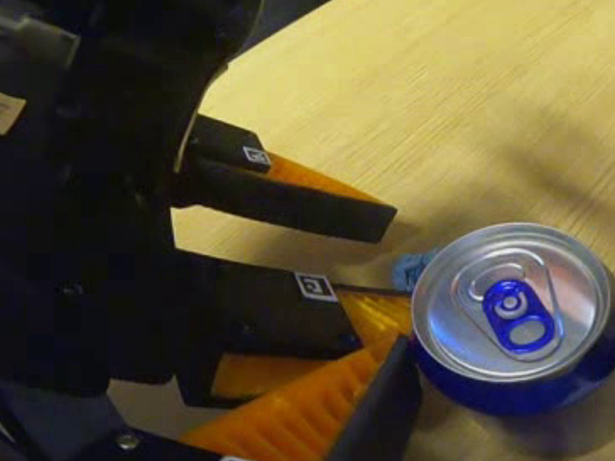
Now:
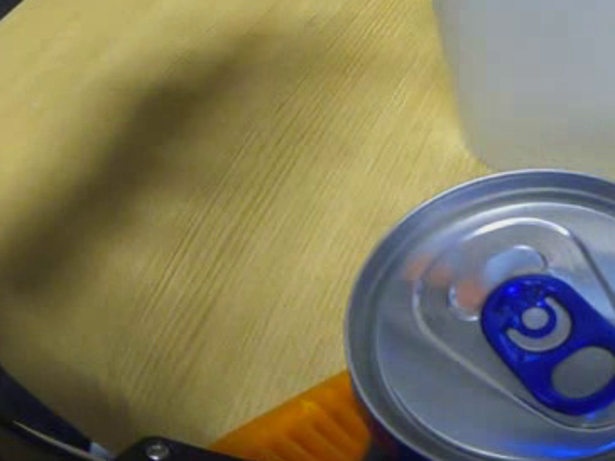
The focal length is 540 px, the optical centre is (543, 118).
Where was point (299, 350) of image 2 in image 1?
hidden
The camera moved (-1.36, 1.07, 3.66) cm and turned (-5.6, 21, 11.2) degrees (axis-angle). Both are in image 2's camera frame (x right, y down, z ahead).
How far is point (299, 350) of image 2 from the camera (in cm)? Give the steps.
Match in image 1: hidden, so can't triangulate
Depth by eye ≈ 19.6 cm
